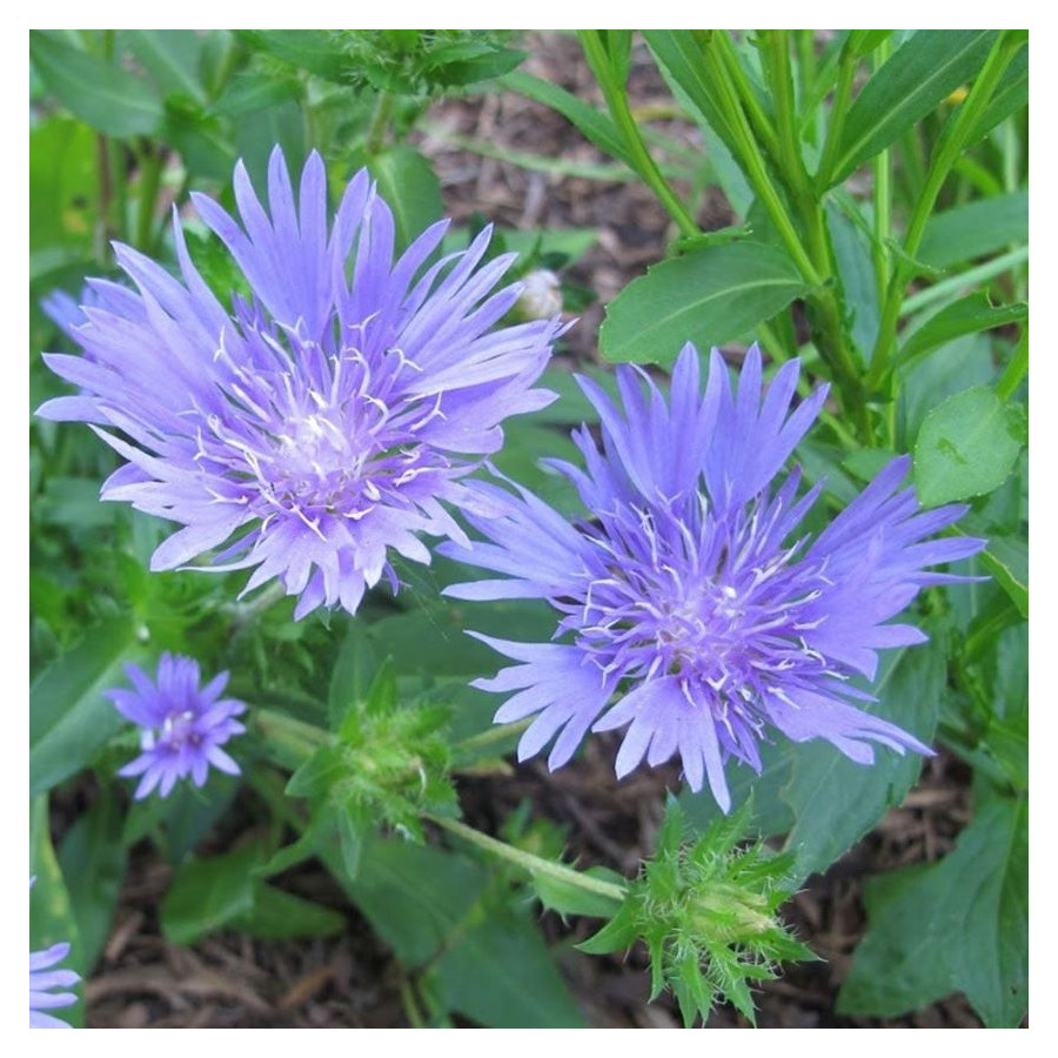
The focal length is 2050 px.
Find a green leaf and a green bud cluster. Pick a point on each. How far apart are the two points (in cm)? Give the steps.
Green leaf: pixel (855, 785), depth ≈ 28.3 cm
Green bud cluster: pixel (707, 915), depth ≈ 26.1 cm
Difference in the image plane ≈ 2.6 cm
Depth difference = 28.3 - 26.1 = 2.2 cm
Distance = √(difference in the image plane² + depth difference²) = √(2.6² + 2.2²) = 3.4 cm
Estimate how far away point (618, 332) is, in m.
0.266
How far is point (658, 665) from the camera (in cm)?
26.3
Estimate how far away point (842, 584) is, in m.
0.259
